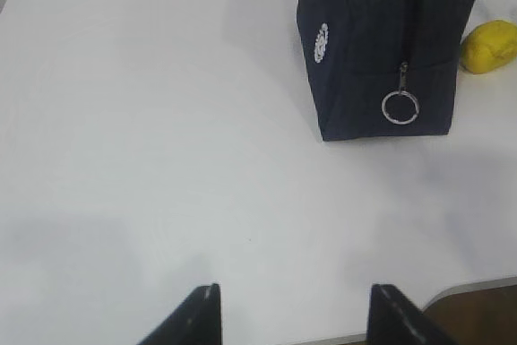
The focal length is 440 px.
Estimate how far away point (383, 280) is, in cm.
32.8
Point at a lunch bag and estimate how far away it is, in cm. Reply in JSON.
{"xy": [381, 64], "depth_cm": 31.4}
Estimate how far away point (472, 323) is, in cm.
32.0
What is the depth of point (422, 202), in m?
0.368
